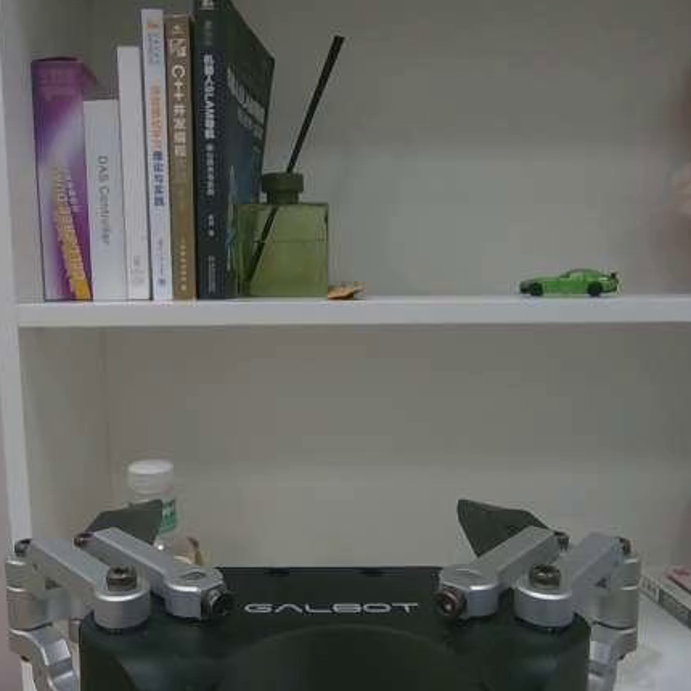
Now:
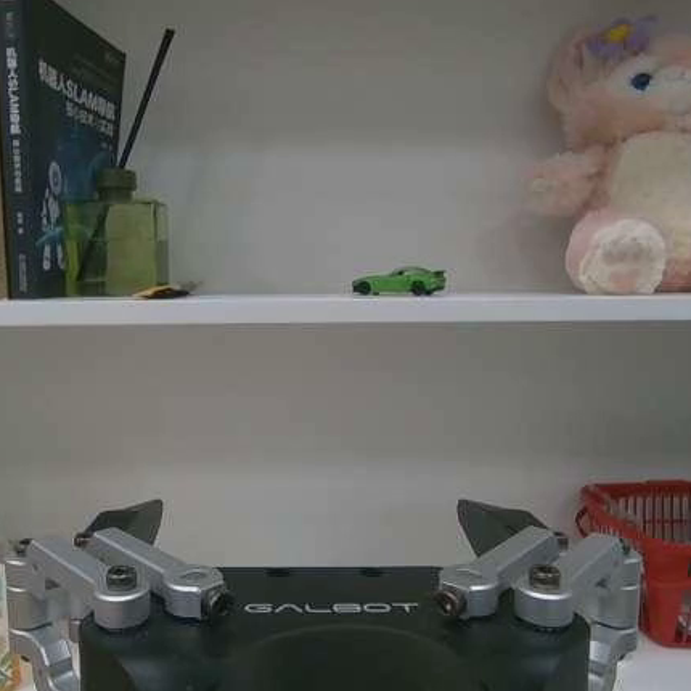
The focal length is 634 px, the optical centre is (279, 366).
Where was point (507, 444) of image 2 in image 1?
[636, 443]
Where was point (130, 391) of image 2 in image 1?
[268, 390]
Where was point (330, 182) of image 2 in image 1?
[470, 185]
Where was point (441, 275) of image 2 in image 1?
[614, 277]
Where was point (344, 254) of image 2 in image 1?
[482, 256]
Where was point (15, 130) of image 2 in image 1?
[209, 135]
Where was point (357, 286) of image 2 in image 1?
[527, 288]
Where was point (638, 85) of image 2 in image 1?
out of view
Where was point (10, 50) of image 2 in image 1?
[207, 57]
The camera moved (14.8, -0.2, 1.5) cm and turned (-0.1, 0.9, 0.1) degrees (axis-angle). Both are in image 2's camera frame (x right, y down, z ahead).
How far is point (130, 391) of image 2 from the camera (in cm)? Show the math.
Same point in image 1: (268, 390)
Lens distortion: small
Without the rotation = (268, 390) rotated by (0.1, -0.9, -0.1) degrees = (258, 389)
Disparity in x = 258 - 130 = 128 px
Pixels from centre = 258 - 279 = -21 px
Depth = (focal length · move right - pixels from centre · move ahead) / disparity = (634 · 14.8 - (-21) · 1.5) / 128 = (9383.2 - (-31.5)) / 128 = 9414.7 / 128 = 73.6 cm
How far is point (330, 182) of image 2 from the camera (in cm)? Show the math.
Same point in image 1: (470, 185)
Lens distortion: small
Without the rotation = (470, 185) rotated by (0.1, -0.9, -0.1) degrees = (459, 184)
Disparity in x = 459 - 330 = 129 px
Pixels from centre = 459 - 279 = 180 px
Depth = (focal length · move right - pixels from centre · move ahead) / disparity = (634 · 14.8 - 180 · 1.5) / 129 = (9383.2 - 270) / 129 = 9113.2 / 129 = 70.6 cm
